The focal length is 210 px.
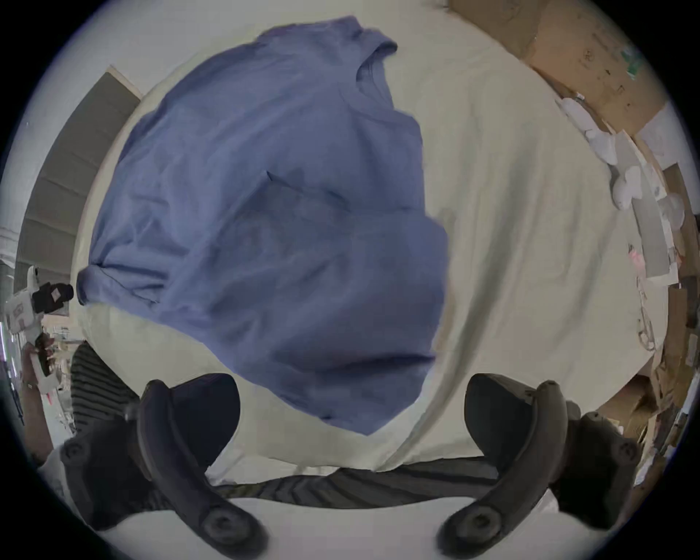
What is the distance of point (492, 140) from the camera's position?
0.414ft

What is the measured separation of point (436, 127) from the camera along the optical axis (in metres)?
0.134

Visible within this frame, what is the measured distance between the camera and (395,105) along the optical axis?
138mm

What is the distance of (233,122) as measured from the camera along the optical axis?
0.147m

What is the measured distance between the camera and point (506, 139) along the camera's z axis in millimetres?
124

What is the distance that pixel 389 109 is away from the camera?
13.8 cm
